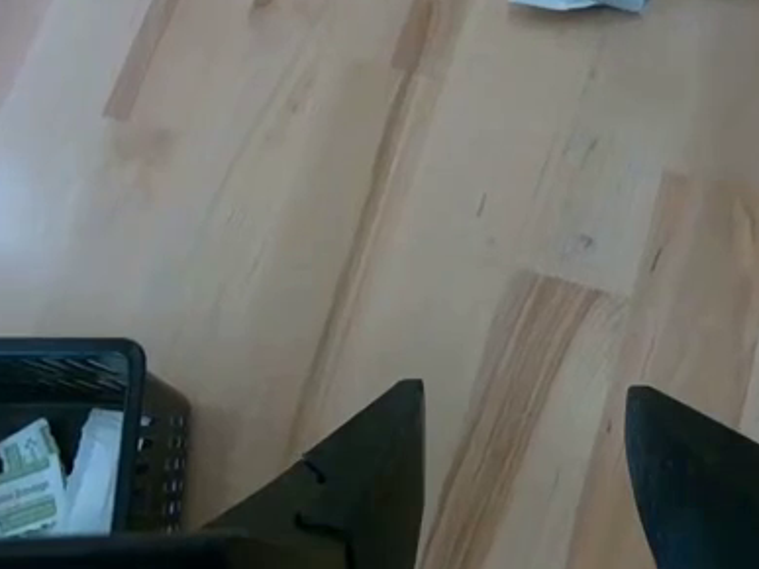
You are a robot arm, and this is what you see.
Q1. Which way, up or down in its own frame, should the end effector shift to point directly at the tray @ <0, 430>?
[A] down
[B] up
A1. [A]

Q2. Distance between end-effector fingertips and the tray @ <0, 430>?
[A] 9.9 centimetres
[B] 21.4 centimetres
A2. [B]

